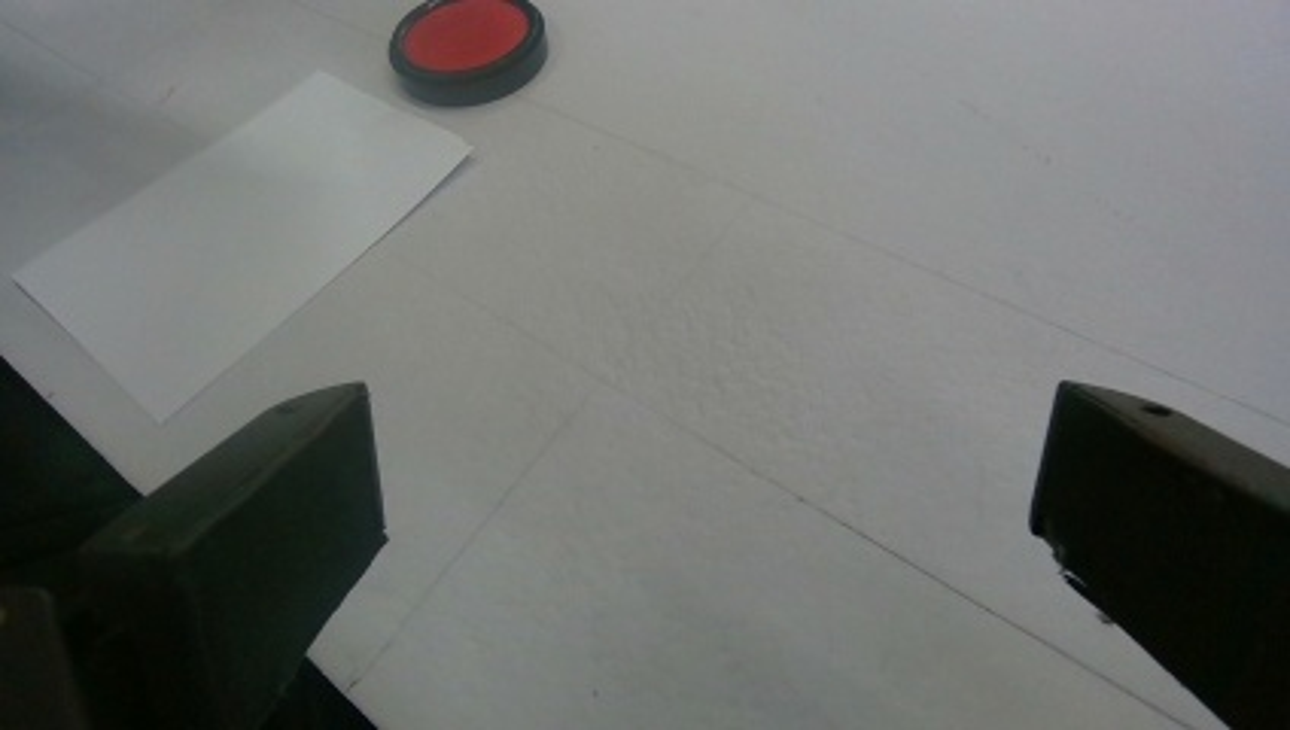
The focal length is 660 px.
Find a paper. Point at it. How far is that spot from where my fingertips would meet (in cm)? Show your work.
Where the fingertips would meet: pixel (695, 402), depth ≈ 11.2 cm
Paper: pixel (177, 281), depth ≈ 24.1 cm
Forward = object depth − fingertip depth = 24.1 − 11.2 = 12.9 cm
Right of the fingertips ≈ -18.0 cm
Down from the fingertips ≈ -3.7 cm
Straight-line distance = √(forward² + right² + down²) = √(12.9² + (-18.0)² + (-3.7)²) = 22.5 cm
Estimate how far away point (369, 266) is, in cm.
23.8
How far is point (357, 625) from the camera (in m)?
0.17
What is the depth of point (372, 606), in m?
0.17
